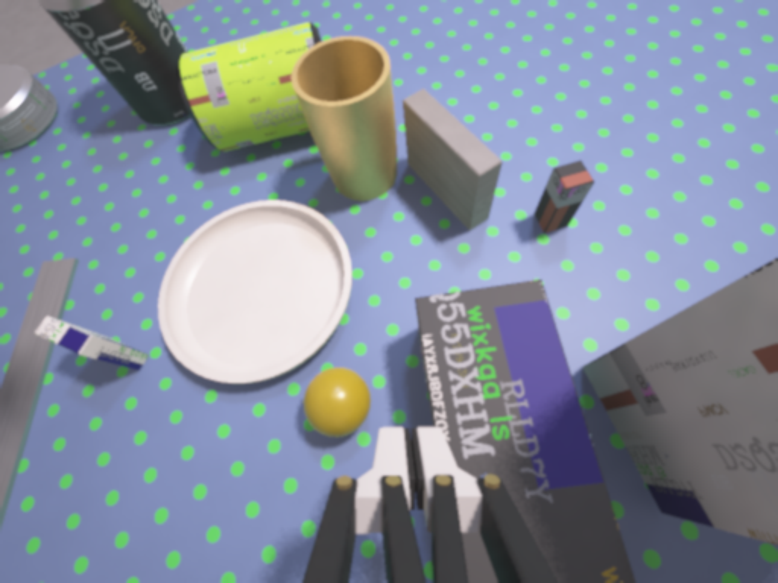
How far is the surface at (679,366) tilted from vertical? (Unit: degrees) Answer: 0
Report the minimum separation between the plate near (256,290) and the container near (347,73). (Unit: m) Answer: 0.029
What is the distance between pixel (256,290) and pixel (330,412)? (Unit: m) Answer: 0.118
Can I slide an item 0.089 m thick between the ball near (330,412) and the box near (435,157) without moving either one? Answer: Yep
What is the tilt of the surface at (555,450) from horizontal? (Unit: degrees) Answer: 0
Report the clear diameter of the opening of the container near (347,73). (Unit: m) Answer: 0.054
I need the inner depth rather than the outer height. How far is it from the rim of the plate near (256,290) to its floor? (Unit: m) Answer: 0.013
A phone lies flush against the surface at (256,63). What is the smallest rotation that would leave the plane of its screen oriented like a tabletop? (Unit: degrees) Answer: 24
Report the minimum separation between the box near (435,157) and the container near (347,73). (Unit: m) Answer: 0.006
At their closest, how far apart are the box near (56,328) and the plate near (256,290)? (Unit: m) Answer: 0.022
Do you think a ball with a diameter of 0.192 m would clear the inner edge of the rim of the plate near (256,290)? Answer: Nope
